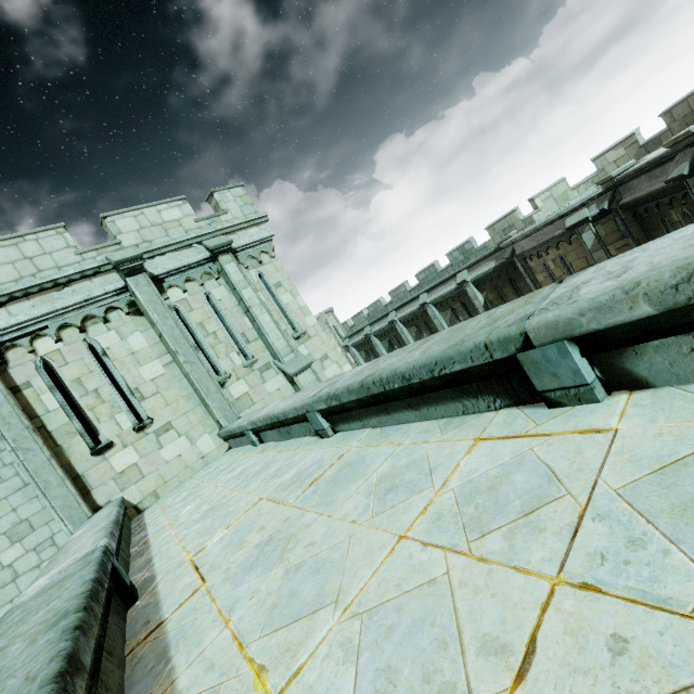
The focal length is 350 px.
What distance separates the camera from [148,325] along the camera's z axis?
941 centimetres

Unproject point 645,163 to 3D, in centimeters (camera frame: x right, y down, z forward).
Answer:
(965, -593, 1120)

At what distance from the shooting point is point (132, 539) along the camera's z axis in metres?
5.90

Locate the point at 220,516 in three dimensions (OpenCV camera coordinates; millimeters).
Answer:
(-1486, 1996, 4082)

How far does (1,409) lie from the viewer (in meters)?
7.08

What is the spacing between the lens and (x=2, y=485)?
7188mm

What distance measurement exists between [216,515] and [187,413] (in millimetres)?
5748

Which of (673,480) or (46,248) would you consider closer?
(673,480)

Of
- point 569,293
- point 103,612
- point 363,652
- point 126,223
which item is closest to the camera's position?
point 363,652

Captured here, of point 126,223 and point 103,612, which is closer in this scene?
point 103,612

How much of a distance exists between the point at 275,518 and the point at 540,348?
8.40 feet

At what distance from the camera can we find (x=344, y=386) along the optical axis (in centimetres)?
378

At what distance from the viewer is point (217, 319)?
34.0 ft

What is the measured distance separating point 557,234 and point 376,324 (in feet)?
55.5

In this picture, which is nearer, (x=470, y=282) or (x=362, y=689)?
(x=362, y=689)

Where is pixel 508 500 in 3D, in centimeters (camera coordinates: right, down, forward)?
(77, 74, 166)

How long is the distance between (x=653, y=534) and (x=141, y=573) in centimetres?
474

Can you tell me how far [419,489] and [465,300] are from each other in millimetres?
22604

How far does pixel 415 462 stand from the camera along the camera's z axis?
99.8 inches

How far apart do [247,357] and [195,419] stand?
2334mm

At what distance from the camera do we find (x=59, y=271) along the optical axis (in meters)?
8.40

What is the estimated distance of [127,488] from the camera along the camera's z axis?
26.8ft

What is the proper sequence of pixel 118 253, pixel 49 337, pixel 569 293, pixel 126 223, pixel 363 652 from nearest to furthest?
pixel 363 652 < pixel 569 293 < pixel 49 337 < pixel 118 253 < pixel 126 223
